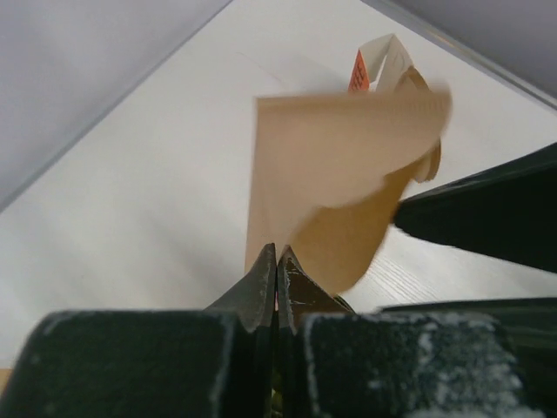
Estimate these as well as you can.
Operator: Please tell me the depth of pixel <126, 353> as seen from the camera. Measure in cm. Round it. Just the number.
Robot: 3
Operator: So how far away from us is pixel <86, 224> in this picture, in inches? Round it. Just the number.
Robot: 20
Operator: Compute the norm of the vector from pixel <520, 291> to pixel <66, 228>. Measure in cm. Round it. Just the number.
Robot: 65
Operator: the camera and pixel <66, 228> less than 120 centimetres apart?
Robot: Yes
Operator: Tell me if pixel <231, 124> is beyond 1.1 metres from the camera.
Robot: No
